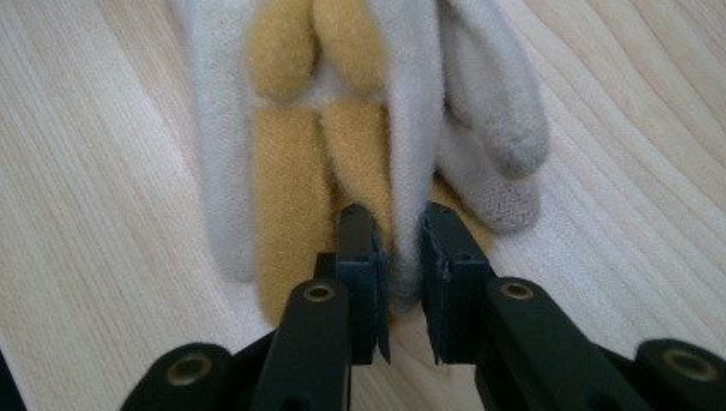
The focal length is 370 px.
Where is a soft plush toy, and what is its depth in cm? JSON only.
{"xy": [358, 91], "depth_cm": 8.1}
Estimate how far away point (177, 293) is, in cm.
12.1
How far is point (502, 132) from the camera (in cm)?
10.2
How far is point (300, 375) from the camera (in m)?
0.050
